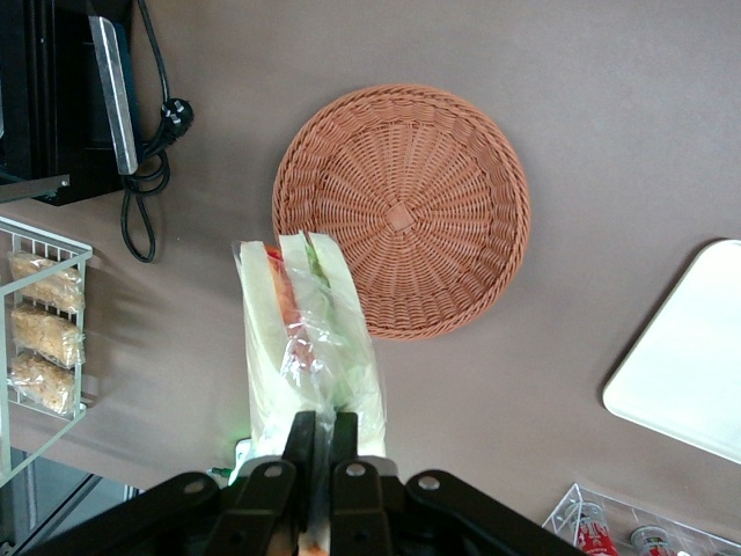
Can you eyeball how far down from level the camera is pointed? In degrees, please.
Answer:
67°
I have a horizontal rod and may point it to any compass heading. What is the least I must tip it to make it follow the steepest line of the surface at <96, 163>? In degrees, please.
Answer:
89°
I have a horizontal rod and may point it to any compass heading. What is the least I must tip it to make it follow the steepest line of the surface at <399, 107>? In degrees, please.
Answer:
56°
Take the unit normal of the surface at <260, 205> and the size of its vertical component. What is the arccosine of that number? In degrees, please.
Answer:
0°
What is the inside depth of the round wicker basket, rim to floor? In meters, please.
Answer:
0.042 m
